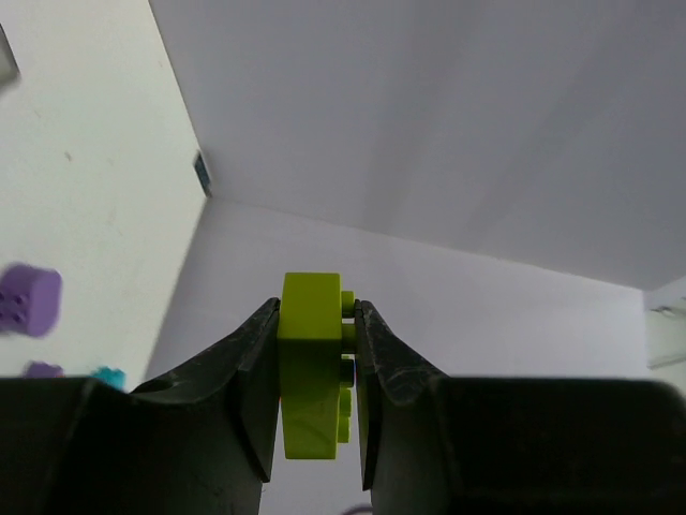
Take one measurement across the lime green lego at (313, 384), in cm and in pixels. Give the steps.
True size ≈ 6.8 cm
Edge pixels: (311, 458), (317, 273)
Size in the image = √((317 − 311)² + (458 − 273)²) = 185 px
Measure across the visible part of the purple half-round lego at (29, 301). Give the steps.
True size ≈ 5.7 cm
Edge pixels: (27, 333), (32, 267)
Size in the image = √((32 − 27)² + (333 − 267)²) = 66 px
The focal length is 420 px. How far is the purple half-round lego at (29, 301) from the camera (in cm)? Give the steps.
Distance from the camera = focal length × true size / size in the image = 420 × 5.7 / 66 = 36.3 cm
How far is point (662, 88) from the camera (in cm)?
46.2
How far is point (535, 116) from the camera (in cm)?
53.2
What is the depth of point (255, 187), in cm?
83.5
